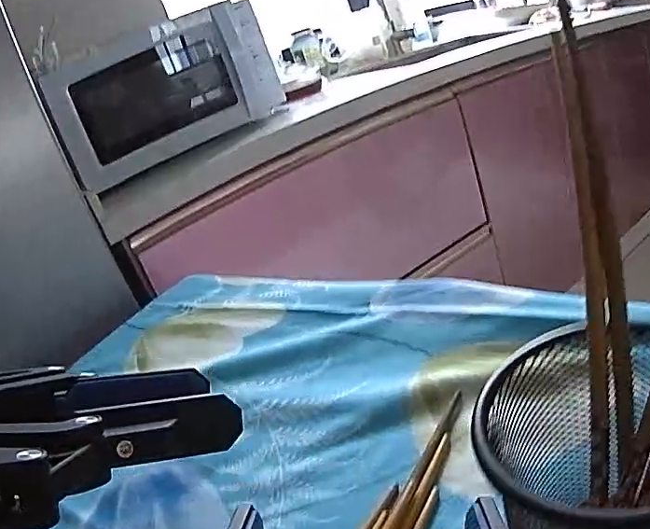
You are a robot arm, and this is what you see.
What distance separates the point at (269, 352) from the camera? Use mm. Return JSON.

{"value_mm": 432}

The point at (448, 233) or the point at (508, 406), farther from camera? Return JSON.

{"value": "point at (448, 233)"}

I want to know how far the point at (297, 299) is from the camera. Use mm. Return JSON.

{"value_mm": 497}

Between the point at (112, 528) and the point at (550, 76), what's closest to the camera? Return JSON.

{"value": "point at (112, 528)"}

What's the depth of the point at (301, 320) in this frame? Use mm. Return JSON.

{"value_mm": 464}

